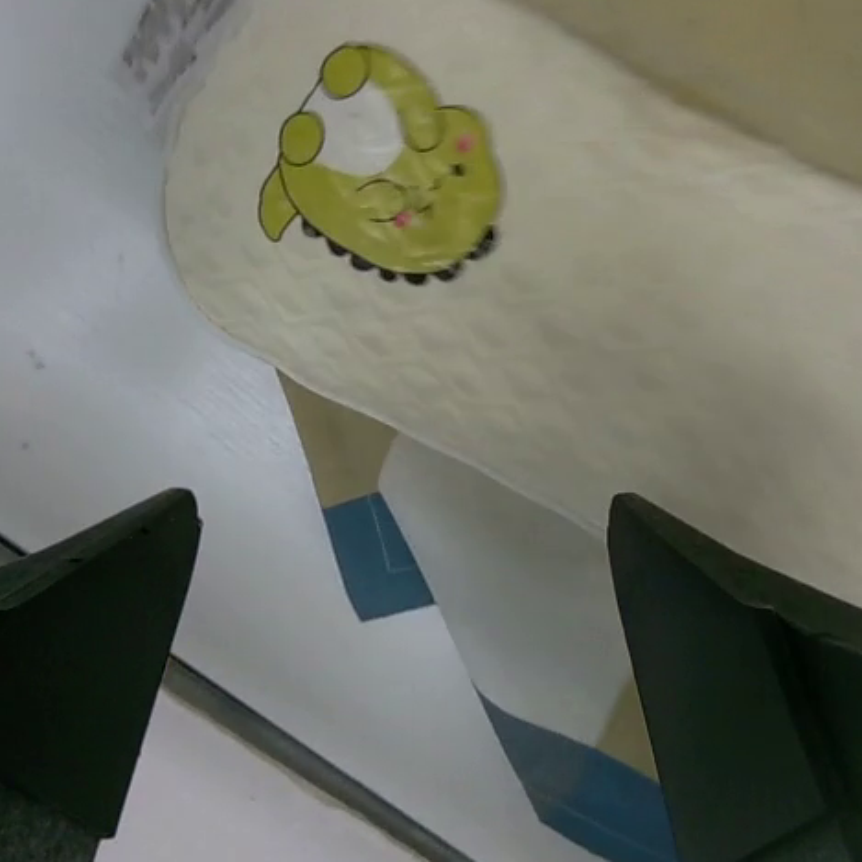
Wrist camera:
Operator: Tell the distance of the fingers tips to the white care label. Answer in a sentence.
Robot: Measured from the fingertips, the white care label is 0.224 m away.
